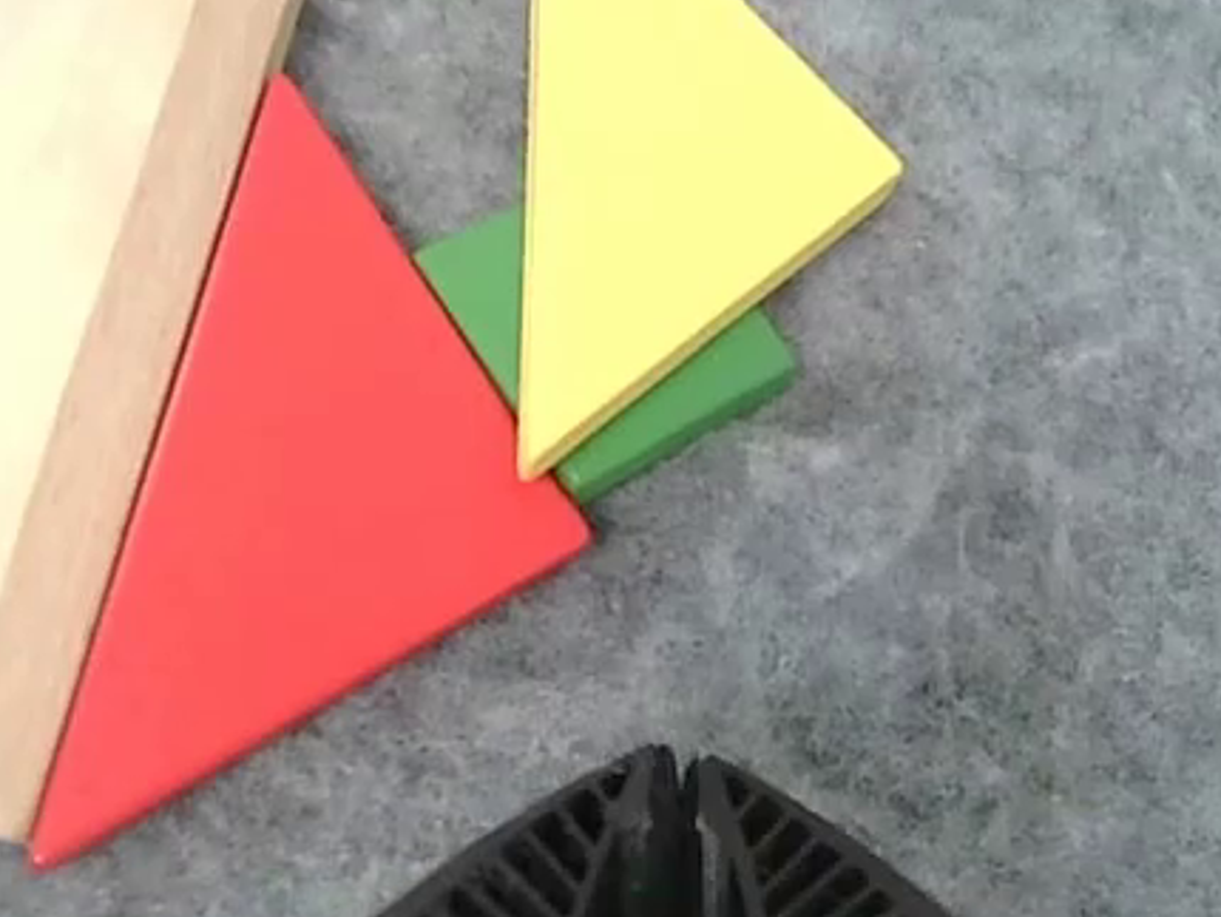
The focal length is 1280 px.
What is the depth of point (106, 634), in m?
0.14
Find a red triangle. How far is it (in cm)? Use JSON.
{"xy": [308, 501], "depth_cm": 14.6}
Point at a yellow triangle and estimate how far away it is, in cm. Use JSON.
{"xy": [660, 160], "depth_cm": 16.6}
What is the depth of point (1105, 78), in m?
0.21
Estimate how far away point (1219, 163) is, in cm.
20.9
